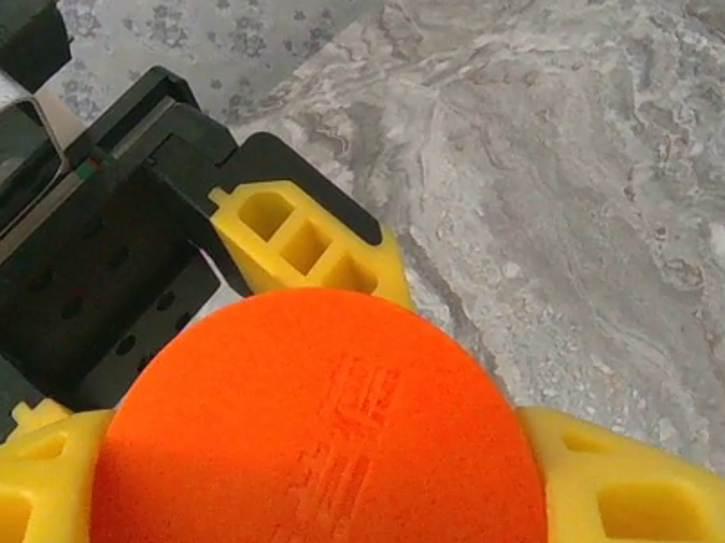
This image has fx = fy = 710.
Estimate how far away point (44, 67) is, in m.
0.132
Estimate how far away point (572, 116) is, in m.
0.476
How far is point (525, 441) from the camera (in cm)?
7.1
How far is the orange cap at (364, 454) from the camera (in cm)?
7.1
